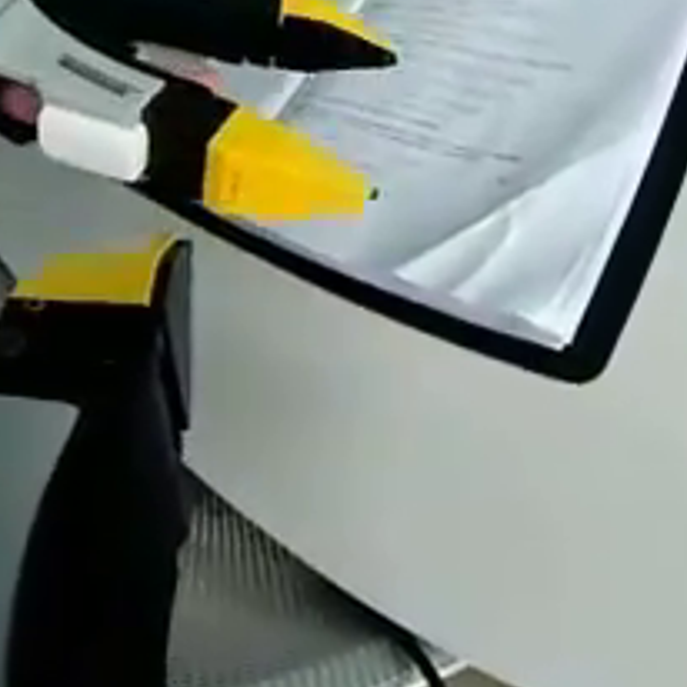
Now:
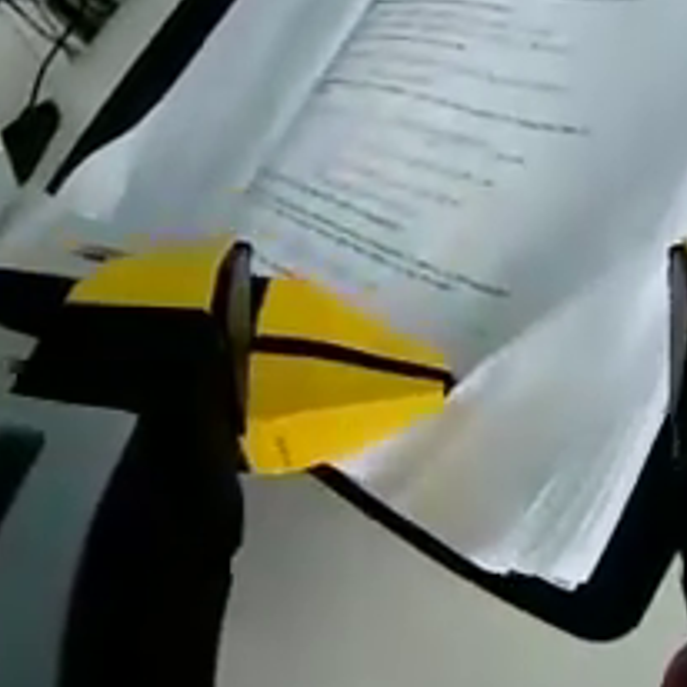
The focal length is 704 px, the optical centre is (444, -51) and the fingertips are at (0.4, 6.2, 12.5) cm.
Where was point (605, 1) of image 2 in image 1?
out of view
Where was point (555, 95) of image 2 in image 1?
[550, 48]
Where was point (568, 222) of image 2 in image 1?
[556, 129]
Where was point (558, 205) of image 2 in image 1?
[550, 118]
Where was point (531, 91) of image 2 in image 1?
[533, 44]
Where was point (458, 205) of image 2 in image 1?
[474, 111]
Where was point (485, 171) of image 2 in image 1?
[497, 91]
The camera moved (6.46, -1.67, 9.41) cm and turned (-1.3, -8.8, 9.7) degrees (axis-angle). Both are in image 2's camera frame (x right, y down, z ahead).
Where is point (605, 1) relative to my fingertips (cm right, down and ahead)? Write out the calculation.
Same point in image 1: out of view, so can't triangulate
Estimated depth ~ 22.5 cm
Right of the camera = (x - centre x) * depth / focal length = (605 - 444) * 22.5 / 704 = 5.1 cm
Down from the camera = (y - centre y) * depth / focal length = (1 - (-51)) * 22.5 / 704 = 1.7 cm
From the fingertips = (right, down, depth) - fingertips = (5.1, 1.7, 22.5) - (0.4, 6.2, 12.5) = (4.7, -4.5, 10.0) cm
Would closing now pinch that exact spot? no
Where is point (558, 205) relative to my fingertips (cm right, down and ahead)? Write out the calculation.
Same point in image 1: (550, 118)
Lens distortion: significant, but it mostly cancels in the depth
With the camera's turn undone = (550, 118) rotated by (1.3, 8.8, -9.7) degrees = (690, 77)
Disparity in x = 690 - 558 = 132 px
Pixels from centre = 690 - 444 = 246 px
Depth = (focal length * move right - pixels from centre * move ahead) / disparity = (704 * 6.46 - 246 * 9.41) / 132 = (4547.84 - 2314.86) / 132 = 2232.98 / 132 = 16.9 cm
Right of the camera ~ 2.9 cm
Down from the camera ~ 6.5 cm
From the fingertips = (right, down, depth) - fingertips = (2.9, 6.5, 16.9) - (0.4, 6.2, 12.5) = (2.5, 0.3, 4.4) cm
Would closing now pinch that exact spot? no
